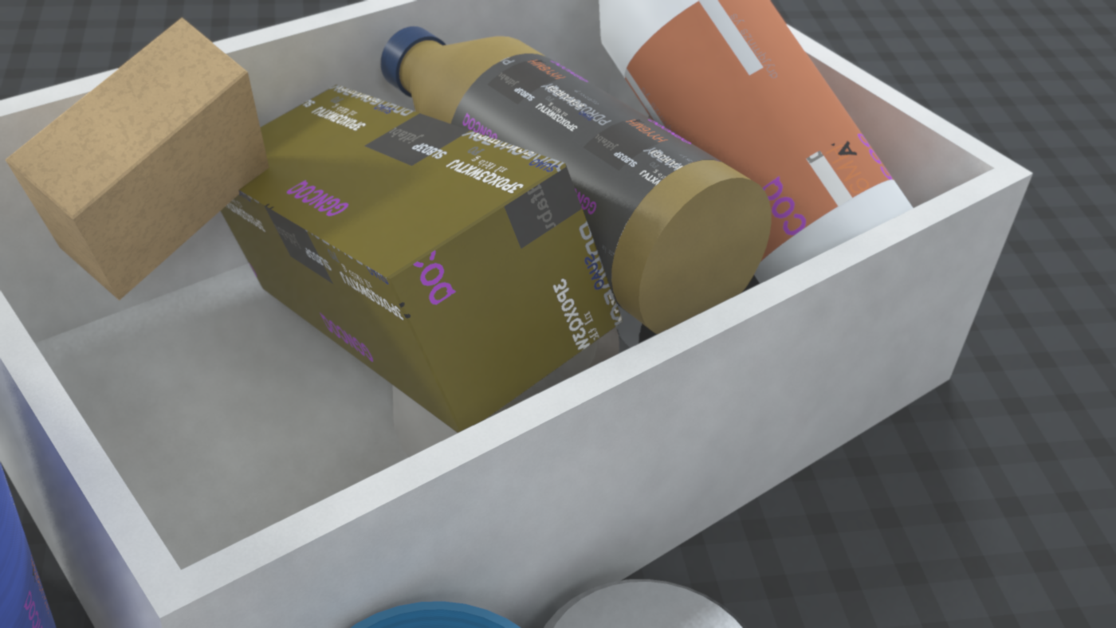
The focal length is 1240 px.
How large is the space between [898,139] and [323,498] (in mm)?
293

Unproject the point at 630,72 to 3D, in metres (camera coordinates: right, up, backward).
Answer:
(0.031, 0.104, -0.530)

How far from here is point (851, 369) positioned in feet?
1.677

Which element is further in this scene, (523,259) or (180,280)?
(180,280)

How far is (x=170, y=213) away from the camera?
1.541 ft

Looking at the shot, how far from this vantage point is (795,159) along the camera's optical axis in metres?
0.493

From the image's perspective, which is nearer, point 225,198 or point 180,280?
point 225,198

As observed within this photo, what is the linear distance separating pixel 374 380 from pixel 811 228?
0.205 m

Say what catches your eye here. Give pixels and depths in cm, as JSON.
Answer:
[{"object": "box", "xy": [145, 158], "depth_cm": 42.9}]

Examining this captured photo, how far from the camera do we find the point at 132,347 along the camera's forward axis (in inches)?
22.07

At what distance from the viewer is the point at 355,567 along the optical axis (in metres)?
0.366

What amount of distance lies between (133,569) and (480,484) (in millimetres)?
104

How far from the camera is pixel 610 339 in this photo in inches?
20.40

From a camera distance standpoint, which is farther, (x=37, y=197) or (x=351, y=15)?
(x=351, y=15)

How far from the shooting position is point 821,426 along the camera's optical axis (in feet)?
1.727

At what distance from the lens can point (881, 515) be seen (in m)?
0.524

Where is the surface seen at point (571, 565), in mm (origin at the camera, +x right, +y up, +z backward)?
(5, -92, -454)

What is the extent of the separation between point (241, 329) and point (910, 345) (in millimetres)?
303
